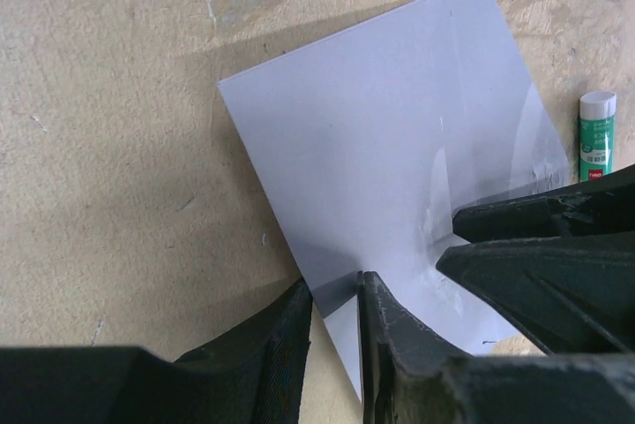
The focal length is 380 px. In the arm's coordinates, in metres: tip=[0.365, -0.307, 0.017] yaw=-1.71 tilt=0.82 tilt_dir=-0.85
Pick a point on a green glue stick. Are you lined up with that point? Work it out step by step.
Green glue stick: pixel (598, 101)
Going straight down, the gripper lands at: (329, 271)
Gap right in the picture ≈ 0.191 m
Gap up in the picture ≈ 0.072 m
Picture right, in the arm's axes = (cos(yaw), sin(yaw)) = (cos(-1.71), sin(-1.71)) = (-0.139, -0.990)
Picture up, in the arm's axes = (-sin(yaw), cos(yaw)) = (0.990, -0.139)
Move = gap right · picture right + gap up · picture up = 0.191 · (-0.139, -0.990) + 0.072 · (0.990, -0.139) = (0.045, -0.199) m
Target = tip + move = (0.365, -0.307) + (0.045, -0.199) = (0.410, -0.506) m
Distance to move = √(0.045² + (-0.199)²) = 0.204 m
Lined up (within 0.02 m)? 0.204 ≥ 0.02, so no
